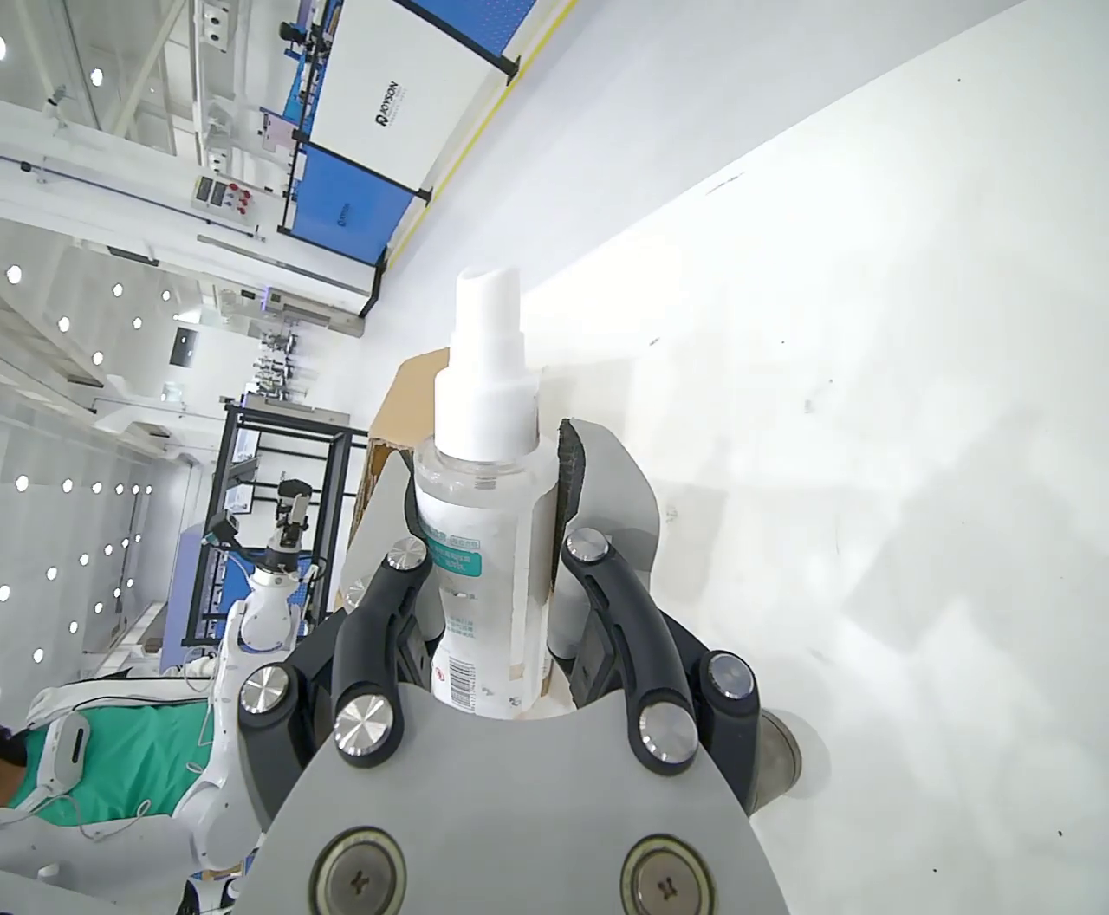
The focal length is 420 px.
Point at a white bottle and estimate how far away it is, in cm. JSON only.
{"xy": [487, 471], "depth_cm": 9.8}
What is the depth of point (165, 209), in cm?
365.0
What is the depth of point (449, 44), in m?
2.441
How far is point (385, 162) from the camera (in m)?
3.405
